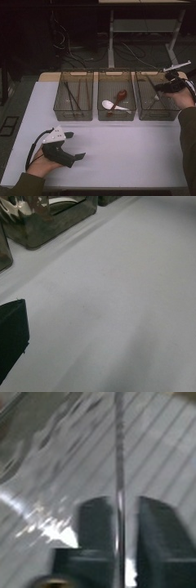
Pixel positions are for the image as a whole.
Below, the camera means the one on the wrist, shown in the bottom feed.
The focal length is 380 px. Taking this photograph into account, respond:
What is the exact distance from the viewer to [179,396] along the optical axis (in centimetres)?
24.7

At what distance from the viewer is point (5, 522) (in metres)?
0.201

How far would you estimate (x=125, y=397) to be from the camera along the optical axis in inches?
9.69

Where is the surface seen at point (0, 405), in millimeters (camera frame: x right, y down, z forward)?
(-47, -41, 180)

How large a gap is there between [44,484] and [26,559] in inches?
1.72

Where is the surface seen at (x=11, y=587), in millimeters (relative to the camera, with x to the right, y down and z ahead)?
(-44, 49, 189)

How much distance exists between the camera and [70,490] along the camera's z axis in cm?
21.5

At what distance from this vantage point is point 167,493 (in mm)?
213

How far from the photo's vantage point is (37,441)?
0.654 ft

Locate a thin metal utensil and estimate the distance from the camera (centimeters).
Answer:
(117, 396), 24.3 centimeters

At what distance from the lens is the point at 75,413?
0.216 m

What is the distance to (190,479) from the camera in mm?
217
